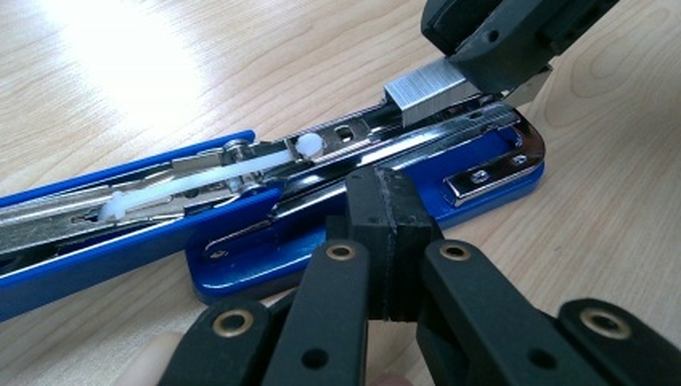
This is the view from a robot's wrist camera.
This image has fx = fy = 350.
Operator: Figure out whether pixel [636, 92] or pixel [47, 348] is nearer the camera. Answer in a sentence.
Robot: Of pixel [47, 348] and pixel [636, 92], the lower depth value goes to pixel [47, 348].
Operator: Please tell me the depth of pixel [680, 209] as seen from the camera. Answer in a sentence.
Robot: From the viewpoint of this photo, pixel [680, 209] is 0.135 m away.
Operator: Looking at this photo, what's the depth of pixel [490, 187]? Answer in a sentence.
Robot: From where the picture was taken, pixel [490, 187] is about 0.119 m away.
Operator: What's the length of the vector from pixel [636, 92] to pixel [69, 105]? Tell me briefly.
Robot: Straight-line distance, pixel [636, 92] to pixel [69, 105]: 0.268 m.
Operator: Is distance camera to pixel [69, 105] smaller than 0.09 m? Return a boolean.
Robot: False
Operator: How far away does pixel [60, 267] sit from the point where this was shot? Tell me briefly.
Robot: Pixel [60, 267] sits 0.078 m from the camera.
Operator: Measure pixel [680, 209] to pixel [135, 97], straight line. Answer in a sentence.
Robot: The direct distance between pixel [680, 209] and pixel [135, 97] works out to 0.231 m.
Operator: Say the depth of pixel [135, 97]. Tell me briefly.
Robot: The camera is separated from pixel [135, 97] by 0.155 m.
